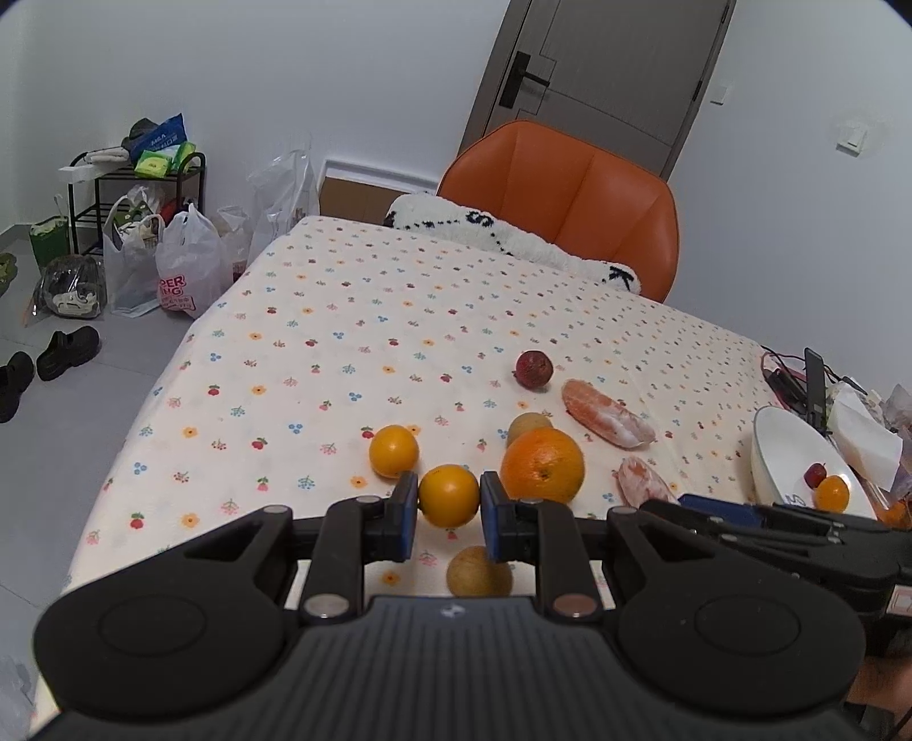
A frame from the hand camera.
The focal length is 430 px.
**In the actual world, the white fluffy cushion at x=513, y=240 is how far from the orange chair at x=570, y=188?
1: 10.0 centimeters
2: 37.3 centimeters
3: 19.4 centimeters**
3

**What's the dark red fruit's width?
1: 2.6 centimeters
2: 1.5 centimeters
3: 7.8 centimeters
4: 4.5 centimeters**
1

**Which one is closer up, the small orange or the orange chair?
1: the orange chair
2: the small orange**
2

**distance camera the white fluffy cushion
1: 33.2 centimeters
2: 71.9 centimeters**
2

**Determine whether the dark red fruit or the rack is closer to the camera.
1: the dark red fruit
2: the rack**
1

